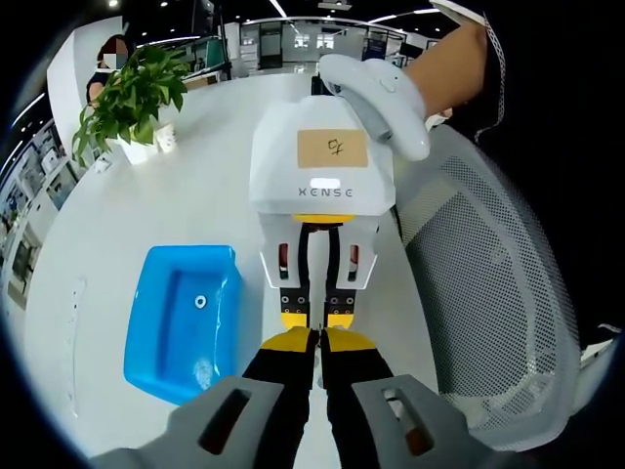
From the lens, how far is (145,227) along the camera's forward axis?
27.6 cm

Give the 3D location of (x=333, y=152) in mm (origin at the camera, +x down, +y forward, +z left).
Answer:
(-29, 69, -6)

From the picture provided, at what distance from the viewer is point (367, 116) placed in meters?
0.072

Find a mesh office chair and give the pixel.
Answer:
[488, 292]

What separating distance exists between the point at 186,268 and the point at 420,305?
0.296 metres

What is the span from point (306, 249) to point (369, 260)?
0.155 ft

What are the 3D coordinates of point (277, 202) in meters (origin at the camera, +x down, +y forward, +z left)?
(-0.012, 0.075, 0.014)

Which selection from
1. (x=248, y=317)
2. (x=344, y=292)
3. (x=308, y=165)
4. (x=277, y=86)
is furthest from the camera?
(x=277, y=86)

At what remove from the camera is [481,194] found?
0.664 ft

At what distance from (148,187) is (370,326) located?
50.5 centimetres

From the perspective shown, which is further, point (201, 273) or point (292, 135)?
point (201, 273)

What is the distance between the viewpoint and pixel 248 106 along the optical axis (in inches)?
25.07

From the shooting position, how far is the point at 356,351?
7.8 cm

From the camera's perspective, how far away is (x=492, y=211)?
0.609 ft

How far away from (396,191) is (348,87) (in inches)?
11.57

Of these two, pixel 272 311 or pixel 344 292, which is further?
pixel 272 311

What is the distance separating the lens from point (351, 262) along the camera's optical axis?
14.5cm

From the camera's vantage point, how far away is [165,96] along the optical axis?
311mm
